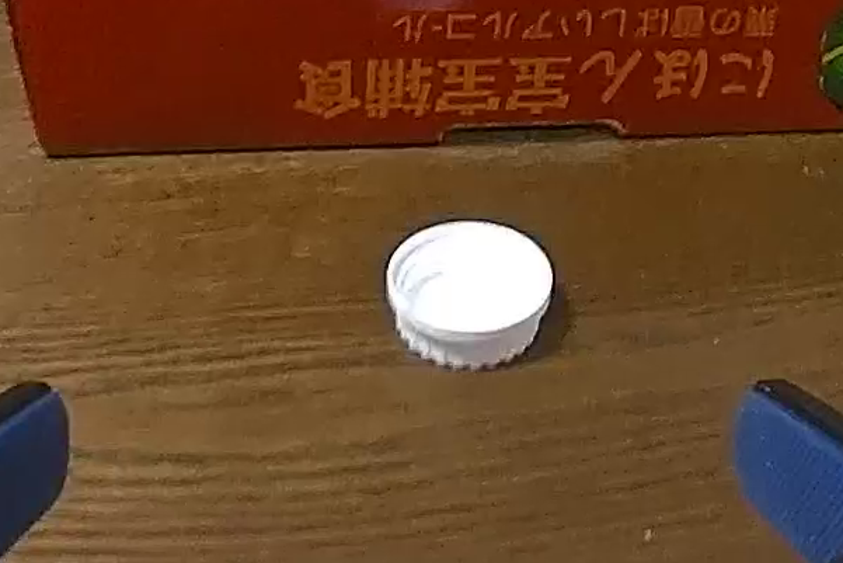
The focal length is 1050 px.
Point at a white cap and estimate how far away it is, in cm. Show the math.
Pixel: (470, 295)
Edge pixels: (385, 294), (551, 294)
Span in the image = 551 − 385 = 166 px
Real span ≈ 4.1 cm
Depth = focal length × real span / span in the image = 1050 × 4.1 / 166 = 25.9 cm
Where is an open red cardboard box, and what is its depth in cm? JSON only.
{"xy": [502, 54], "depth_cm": 31.6}
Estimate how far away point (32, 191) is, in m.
0.315
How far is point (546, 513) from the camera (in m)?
0.217
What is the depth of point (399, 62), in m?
0.315
